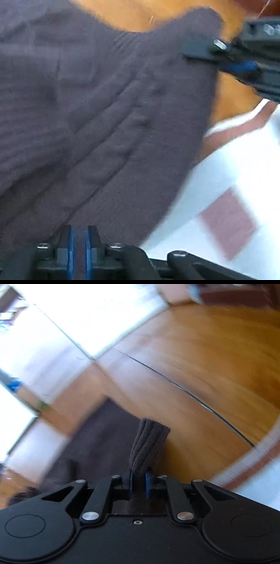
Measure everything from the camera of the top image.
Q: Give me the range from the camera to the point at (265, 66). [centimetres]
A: 18.7
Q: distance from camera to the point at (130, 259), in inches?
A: 3.7
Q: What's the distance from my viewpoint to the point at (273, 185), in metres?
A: 0.282
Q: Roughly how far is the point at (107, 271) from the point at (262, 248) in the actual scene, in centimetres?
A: 19.3
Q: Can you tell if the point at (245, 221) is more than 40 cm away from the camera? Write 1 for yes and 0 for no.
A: 0
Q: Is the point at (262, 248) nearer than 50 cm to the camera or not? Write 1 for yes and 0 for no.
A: 1
